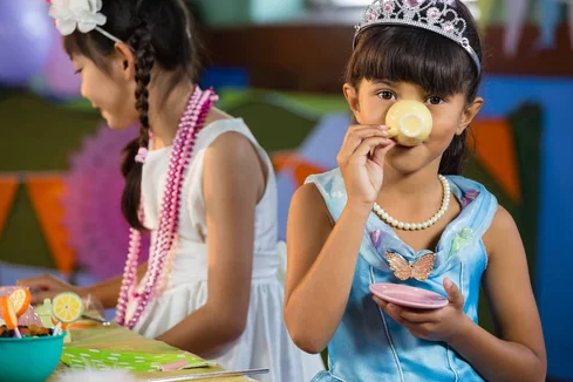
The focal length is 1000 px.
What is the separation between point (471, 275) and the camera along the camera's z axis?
1587 mm

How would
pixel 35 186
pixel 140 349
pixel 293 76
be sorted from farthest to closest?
pixel 293 76 > pixel 35 186 > pixel 140 349

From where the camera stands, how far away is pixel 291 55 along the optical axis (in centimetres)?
607

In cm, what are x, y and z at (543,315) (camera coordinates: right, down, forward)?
(105, 51, 407)

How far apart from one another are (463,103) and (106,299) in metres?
0.95

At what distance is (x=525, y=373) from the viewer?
1.53m

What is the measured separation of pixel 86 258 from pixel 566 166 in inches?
75.8

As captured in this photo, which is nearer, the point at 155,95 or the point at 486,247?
the point at 486,247

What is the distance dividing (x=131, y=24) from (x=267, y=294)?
0.63m

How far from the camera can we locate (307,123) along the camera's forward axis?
385 cm

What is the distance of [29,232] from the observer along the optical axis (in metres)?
3.83

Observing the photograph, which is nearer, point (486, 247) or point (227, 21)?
point (486, 247)

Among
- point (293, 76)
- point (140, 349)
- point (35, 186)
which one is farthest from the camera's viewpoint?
point (293, 76)

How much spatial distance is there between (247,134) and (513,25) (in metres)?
2.28

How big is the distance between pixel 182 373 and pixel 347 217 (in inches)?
13.3

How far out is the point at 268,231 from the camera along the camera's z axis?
2.15 metres

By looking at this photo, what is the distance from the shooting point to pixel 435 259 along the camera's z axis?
60.8 inches

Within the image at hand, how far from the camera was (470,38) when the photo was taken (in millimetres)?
1580

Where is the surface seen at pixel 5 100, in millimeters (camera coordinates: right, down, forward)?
(-1096, -354, 3919)

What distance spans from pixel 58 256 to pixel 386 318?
252cm

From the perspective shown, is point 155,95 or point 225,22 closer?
point 155,95

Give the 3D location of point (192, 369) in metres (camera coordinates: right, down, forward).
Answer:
(-0.12, 0.23, 1.31)

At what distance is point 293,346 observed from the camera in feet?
6.90
